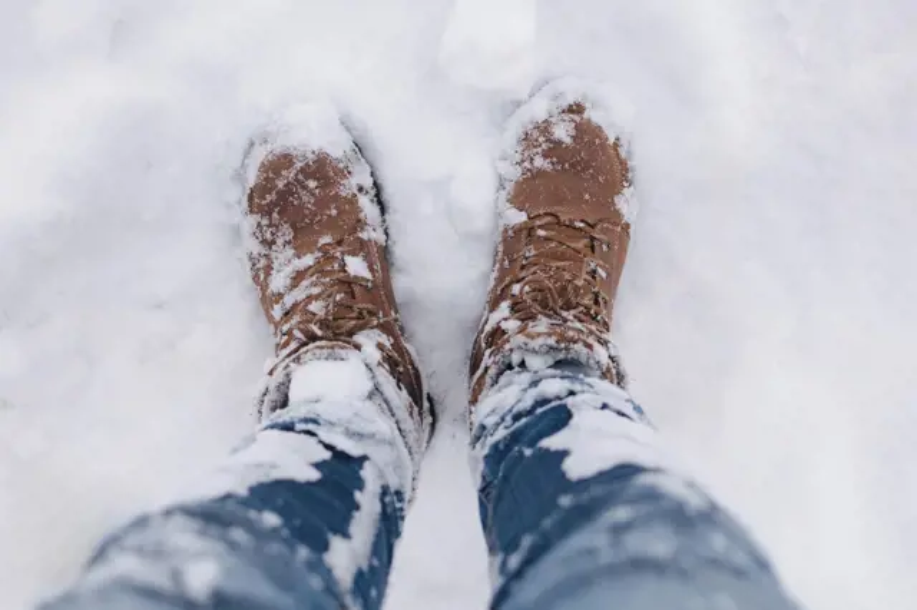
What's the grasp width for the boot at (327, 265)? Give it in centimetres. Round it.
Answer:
11 cm
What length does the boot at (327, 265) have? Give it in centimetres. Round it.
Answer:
27 cm
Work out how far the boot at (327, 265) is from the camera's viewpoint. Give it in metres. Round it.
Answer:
0.90 m
